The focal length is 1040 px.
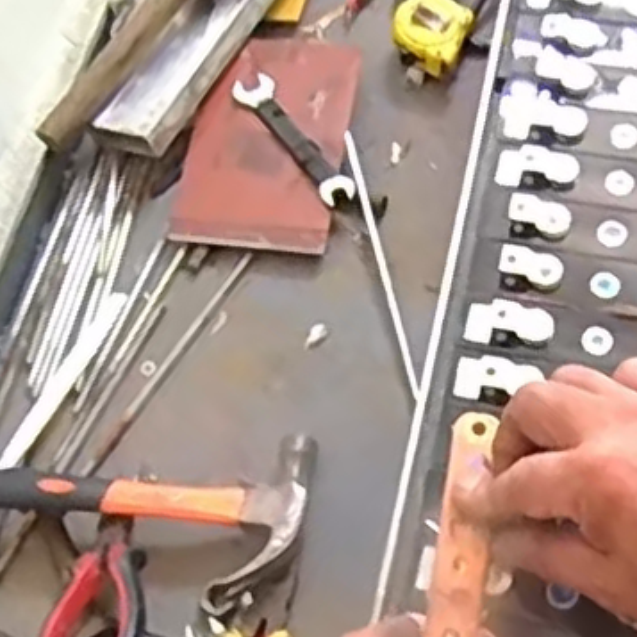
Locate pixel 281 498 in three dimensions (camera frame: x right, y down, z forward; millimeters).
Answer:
(-27, 131, 751)

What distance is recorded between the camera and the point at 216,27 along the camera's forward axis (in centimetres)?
95.8

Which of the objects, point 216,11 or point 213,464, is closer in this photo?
point 213,464

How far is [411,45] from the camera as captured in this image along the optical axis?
0.94 meters

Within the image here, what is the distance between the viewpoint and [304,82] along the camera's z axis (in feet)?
3.09

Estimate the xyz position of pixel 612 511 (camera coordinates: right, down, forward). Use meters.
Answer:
(0.104, 0.068, 0.358)

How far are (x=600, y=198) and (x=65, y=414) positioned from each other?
482 mm

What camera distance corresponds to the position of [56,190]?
3.030 ft

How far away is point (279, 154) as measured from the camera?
908mm

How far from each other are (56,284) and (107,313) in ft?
0.17

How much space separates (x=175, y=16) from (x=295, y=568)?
1.713ft

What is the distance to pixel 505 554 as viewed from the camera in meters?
0.43

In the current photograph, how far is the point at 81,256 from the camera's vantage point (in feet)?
2.95

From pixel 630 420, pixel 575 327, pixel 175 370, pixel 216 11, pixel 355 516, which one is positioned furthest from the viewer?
pixel 216 11

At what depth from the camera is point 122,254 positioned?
89.6 centimetres

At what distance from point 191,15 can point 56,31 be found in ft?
2.71

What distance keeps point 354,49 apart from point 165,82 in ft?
0.57

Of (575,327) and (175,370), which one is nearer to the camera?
(575,327)

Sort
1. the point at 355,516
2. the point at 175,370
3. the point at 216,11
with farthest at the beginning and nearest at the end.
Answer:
the point at 216,11 → the point at 175,370 → the point at 355,516

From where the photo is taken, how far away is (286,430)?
0.80 m

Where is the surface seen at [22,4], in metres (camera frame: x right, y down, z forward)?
(-0.438, -0.467, 1.645)

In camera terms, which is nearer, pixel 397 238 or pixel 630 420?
pixel 630 420
